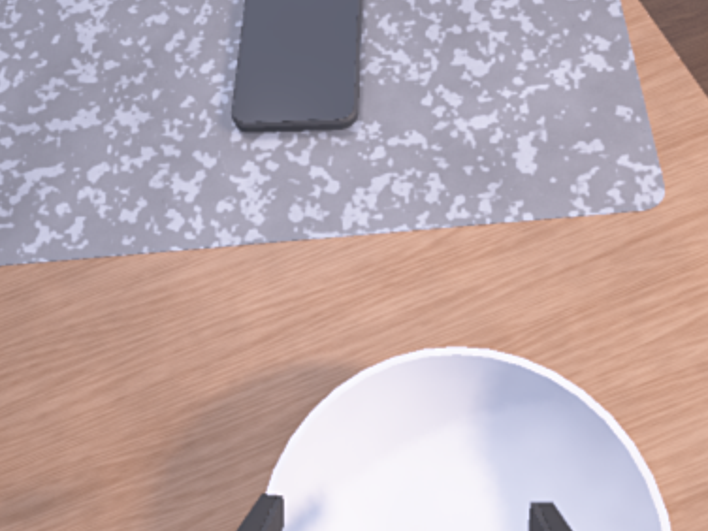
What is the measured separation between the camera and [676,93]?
29.8 centimetres

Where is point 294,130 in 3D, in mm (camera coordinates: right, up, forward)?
(-32, 74, 317)

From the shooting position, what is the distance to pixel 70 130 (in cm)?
34.2

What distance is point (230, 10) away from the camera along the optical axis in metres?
0.367

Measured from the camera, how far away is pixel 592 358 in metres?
0.240

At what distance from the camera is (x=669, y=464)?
8.46 inches

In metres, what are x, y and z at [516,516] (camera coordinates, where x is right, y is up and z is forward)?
(0.073, -0.111, 0.211)

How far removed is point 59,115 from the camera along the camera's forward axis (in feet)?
1.141

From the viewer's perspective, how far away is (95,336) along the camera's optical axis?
0.281 meters

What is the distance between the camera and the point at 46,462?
0.836 ft

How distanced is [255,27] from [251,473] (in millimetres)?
263
